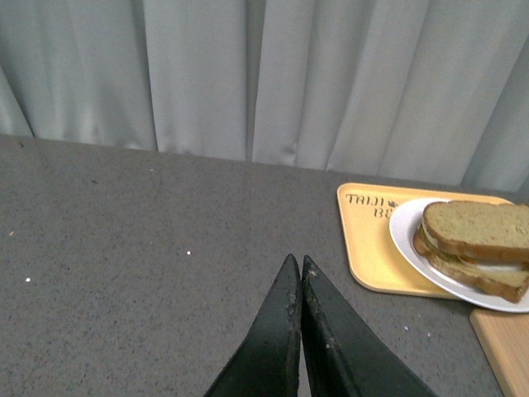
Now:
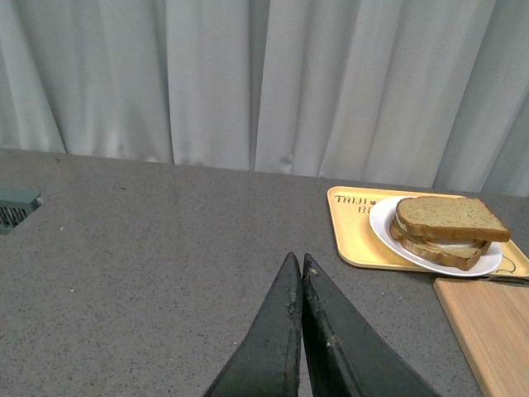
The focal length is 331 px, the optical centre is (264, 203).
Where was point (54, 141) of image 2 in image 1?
[18, 122]
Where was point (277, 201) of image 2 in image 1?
[276, 200]
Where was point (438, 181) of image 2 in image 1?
[468, 178]
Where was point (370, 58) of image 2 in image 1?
[397, 25]
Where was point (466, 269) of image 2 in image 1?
[515, 300]
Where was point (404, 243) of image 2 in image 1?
[432, 260]
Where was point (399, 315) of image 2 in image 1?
[429, 362]
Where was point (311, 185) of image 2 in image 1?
[317, 180]
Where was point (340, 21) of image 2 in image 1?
out of view
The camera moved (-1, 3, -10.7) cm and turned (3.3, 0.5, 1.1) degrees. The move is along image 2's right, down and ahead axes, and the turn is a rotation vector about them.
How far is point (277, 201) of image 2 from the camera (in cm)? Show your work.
Match in image 1: (276, 200)
Lens distortion: small
Corrected for the turn = (276, 200) rotated by (-3.3, -0.5, -1.1) degrees = (273, 219)
Shift in y = 219 − 201 = 18 px
Pixels from centre = 219 − 203 = 16 px
Depth = (focal length × move down − pixels from centre × move ahead) / shift = (331 × 3 − 16 × (-10.7)) / 18 = (993 − (-171.2)) / 18 = 1164.2 / 18 = 64.7 cm
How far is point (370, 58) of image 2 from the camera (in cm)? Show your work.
Match in image 1: (397, 25)
Lens distortion: small
Corrected for the turn = (397, 25) rotated by (-3.3, -0.5, -1.1) degrees = (387, 47)
Shift in x = 387 − 370 = 17 px
Pixels from centre = 387 − 264 = 123 px
Depth = (focal length × move right − pixels from centre × move ahead) / shift = (331 × (-1) − 123 × (-10.7)) / 17 = (-331 − (-1316.1)) / 17 = 985.1 / 17 = 57.9 cm
